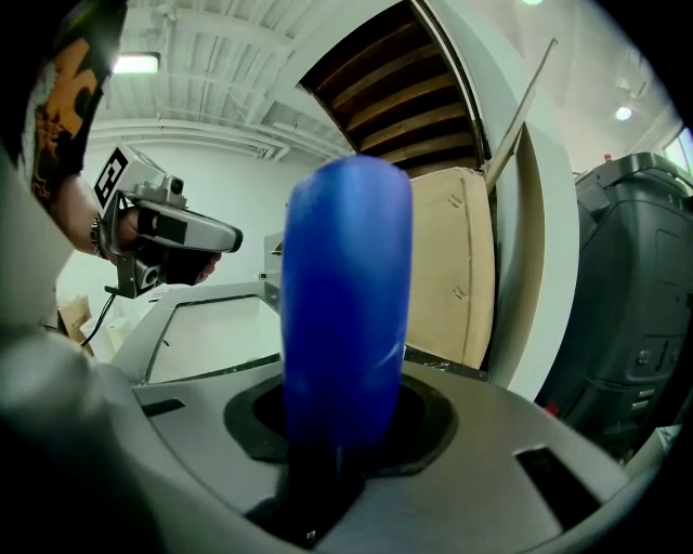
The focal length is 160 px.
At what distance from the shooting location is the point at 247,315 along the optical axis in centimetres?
60.3

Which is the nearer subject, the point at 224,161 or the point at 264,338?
the point at 264,338

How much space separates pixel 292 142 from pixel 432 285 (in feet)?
9.685

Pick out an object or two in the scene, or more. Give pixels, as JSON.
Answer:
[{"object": "blue container", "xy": [347, 315]}]

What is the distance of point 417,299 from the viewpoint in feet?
0.800

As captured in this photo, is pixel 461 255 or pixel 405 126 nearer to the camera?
pixel 461 255

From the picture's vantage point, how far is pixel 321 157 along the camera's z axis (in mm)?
2709

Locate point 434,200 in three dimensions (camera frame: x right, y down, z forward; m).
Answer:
(0.118, -0.099, 0.192)

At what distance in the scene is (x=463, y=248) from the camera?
0.598 ft

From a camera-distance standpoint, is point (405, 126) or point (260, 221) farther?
point (260, 221)

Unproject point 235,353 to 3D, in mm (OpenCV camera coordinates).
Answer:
(-464, 331, 568)

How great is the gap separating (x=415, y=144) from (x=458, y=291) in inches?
76.14

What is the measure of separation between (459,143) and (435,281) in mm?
1784

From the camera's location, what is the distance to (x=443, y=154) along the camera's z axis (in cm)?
130.3

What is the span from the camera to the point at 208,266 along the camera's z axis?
0.506ft

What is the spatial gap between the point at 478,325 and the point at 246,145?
10.069 ft

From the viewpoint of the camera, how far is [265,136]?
5.578 ft

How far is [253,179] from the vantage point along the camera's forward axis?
208.8 cm
